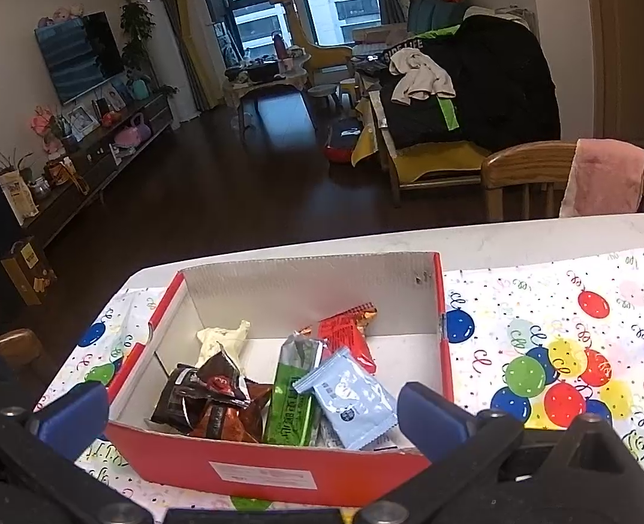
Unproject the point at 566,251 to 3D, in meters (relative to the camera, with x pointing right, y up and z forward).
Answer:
(0.338, 0.018, 0.550)

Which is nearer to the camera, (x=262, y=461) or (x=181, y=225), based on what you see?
(x=262, y=461)

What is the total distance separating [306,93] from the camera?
384.5cm

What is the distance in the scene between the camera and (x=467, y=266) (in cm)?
56.9

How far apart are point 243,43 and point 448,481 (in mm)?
5326

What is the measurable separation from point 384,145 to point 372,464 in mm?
1865

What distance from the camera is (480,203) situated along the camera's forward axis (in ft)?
6.76

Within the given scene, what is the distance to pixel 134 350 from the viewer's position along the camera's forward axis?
0.38 m

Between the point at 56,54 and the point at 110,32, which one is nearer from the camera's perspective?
the point at 56,54

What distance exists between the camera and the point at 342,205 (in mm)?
2327

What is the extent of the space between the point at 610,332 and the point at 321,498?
14.11 inches

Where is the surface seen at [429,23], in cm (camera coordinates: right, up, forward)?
(90.4, 187.1, 312.1)

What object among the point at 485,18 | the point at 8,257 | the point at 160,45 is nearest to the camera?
the point at 485,18

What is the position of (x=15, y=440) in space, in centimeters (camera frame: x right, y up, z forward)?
(-5.6, -3.3, 6.4)

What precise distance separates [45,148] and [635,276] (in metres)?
3.44

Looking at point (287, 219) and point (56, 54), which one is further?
point (56, 54)

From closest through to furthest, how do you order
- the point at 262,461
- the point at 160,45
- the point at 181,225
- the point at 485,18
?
1. the point at 262,461
2. the point at 485,18
3. the point at 181,225
4. the point at 160,45

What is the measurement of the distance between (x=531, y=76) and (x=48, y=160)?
3.07 metres

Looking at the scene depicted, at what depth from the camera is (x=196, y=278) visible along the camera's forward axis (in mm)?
484

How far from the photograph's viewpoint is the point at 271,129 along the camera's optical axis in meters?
3.66

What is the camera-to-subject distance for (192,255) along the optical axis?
2.20 metres

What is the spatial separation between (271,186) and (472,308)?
2294 millimetres

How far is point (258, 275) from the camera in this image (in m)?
0.47
